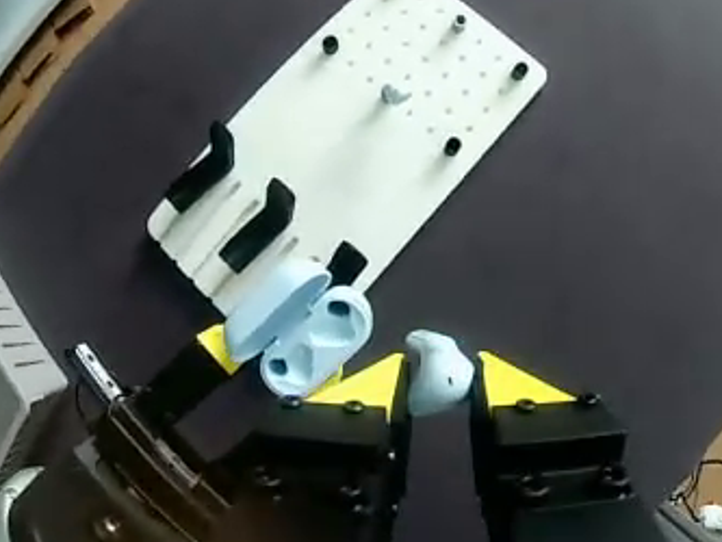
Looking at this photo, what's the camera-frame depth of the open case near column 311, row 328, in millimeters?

about 173 mm

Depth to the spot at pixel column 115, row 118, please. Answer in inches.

about 13.4 in

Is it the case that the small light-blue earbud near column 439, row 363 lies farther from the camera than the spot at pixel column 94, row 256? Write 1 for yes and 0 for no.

0

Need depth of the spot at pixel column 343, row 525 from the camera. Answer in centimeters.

about 6.7 cm

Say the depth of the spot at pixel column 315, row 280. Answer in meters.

about 0.162 m

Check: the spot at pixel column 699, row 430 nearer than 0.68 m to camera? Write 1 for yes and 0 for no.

1

